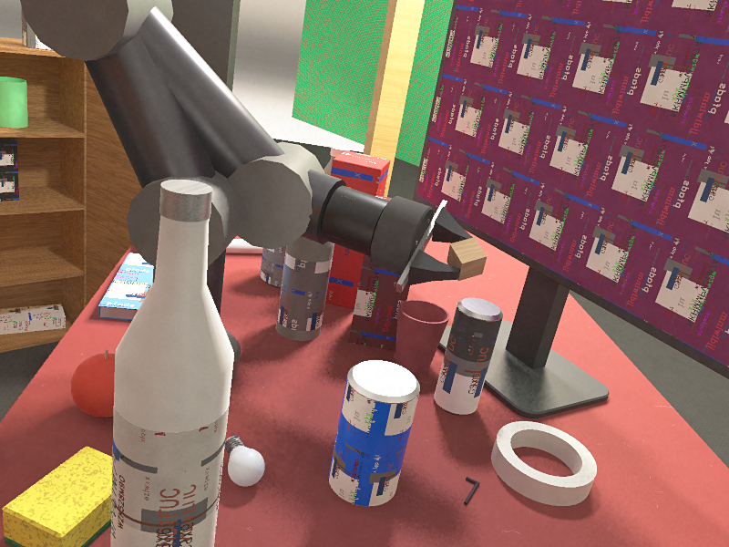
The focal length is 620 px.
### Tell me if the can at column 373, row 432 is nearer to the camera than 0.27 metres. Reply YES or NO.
NO

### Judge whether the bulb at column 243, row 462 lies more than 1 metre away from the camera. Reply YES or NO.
NO

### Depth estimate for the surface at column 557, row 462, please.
around 0.688 metres

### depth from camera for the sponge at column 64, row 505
around 0.474 metres

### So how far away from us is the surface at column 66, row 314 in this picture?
around 2.000 metres

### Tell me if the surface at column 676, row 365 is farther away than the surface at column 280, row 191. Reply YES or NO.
YES

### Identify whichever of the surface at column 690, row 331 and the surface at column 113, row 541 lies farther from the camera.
the surface at column 690, row 331

